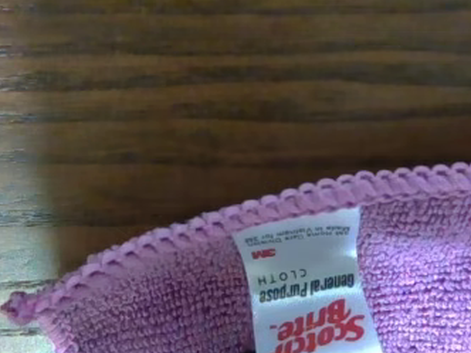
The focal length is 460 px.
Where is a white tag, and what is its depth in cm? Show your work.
Location: (315, 336)
Endpoints: (253, 314), (362, 295)
Size in the image = sqrt((362 - 253)^2 + (314 - 295)^2) = 111 px
Physical size: about 2.0 cm
Distance from the camera = focal length * physical size / size in the image = 460 * 2.0 / 111 = 8.3 cm
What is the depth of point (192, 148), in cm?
8.1
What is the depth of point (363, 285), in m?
0.088
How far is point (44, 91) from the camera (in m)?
0.075
